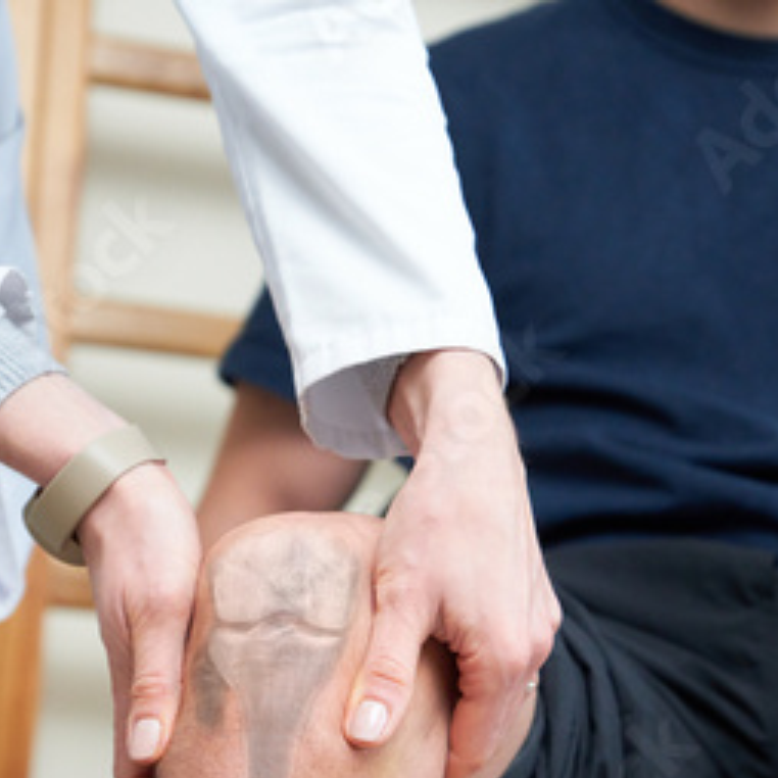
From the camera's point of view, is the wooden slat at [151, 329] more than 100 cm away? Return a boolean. True
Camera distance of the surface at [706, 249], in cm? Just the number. 186.7
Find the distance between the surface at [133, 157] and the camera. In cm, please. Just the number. 242.9
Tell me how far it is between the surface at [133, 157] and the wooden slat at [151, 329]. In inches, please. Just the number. 7.3
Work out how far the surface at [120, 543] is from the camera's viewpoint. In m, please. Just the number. 1.355
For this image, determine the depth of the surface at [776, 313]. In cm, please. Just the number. 184.3
